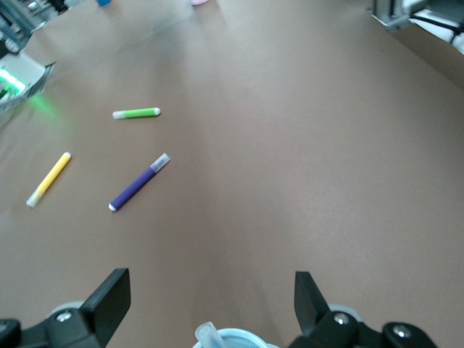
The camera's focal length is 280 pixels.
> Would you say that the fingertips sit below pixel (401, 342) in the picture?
No.
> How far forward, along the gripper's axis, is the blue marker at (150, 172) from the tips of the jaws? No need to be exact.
0.33 meters.
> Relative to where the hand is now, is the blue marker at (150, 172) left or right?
Left.
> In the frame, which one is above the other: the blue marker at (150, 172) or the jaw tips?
The blue marker at (150, 172).
